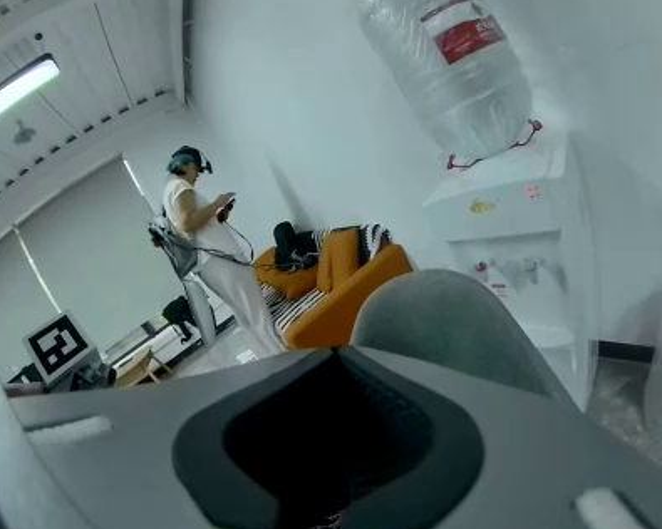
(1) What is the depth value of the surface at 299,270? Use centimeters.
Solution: 179.8 cm
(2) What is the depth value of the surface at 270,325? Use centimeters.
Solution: 152.5 cm
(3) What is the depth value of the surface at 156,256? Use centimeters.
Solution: 274.2 cm
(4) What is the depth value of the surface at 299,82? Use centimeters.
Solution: 100.1 cm
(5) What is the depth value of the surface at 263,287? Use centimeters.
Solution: 214.4 cm
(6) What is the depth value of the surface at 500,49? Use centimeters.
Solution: 29.6 cm
